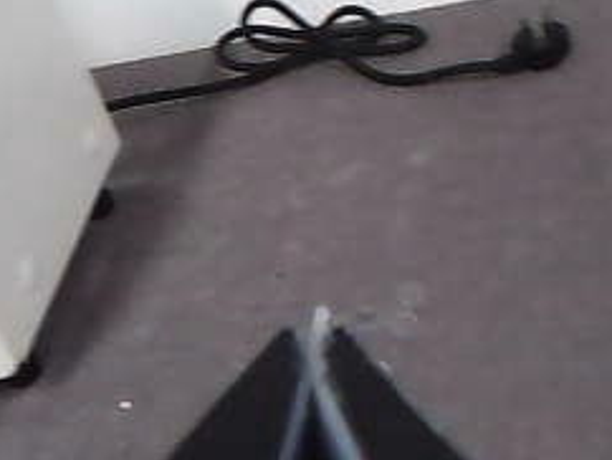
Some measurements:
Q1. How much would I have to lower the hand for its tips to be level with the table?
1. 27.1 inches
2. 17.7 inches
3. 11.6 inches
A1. 3.

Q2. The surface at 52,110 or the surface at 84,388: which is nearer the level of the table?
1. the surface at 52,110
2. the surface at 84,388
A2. 2.

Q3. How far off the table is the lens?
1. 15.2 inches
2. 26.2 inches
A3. 1.

